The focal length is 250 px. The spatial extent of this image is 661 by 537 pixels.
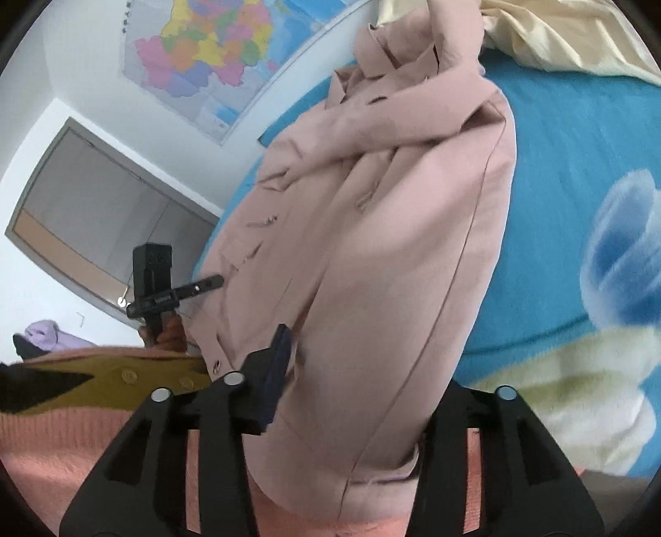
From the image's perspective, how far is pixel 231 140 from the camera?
0.91 m

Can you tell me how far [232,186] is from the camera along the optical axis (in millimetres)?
1294

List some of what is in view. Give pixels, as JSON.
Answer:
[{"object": "cream crumpled cloth", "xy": [557, 37]}]

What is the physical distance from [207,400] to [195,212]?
172.5 cm

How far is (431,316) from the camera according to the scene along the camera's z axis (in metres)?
0.09

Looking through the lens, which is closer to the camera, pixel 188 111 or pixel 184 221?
pixel 188 111

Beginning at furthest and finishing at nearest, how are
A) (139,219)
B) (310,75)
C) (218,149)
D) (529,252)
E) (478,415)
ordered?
1. (139,219)
2. (218,149)
3. (310,75)
4. (529,252)
5. (478,415)

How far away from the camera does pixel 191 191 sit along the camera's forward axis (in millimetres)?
1479

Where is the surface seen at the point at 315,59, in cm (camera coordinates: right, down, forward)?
(-4.0, -51.2, 47.5)

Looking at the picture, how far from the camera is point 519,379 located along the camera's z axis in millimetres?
91

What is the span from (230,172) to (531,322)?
1.31 m

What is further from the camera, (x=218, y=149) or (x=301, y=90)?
(x=218, y=149)

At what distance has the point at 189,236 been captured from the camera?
1.49 m

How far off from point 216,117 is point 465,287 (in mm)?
1020

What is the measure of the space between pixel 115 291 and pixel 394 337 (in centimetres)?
171.7

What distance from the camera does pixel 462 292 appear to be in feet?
0.29

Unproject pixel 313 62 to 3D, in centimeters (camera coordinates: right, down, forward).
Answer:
(-4.4, -51.1, 48.6)

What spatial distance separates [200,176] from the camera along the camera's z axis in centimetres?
125.7
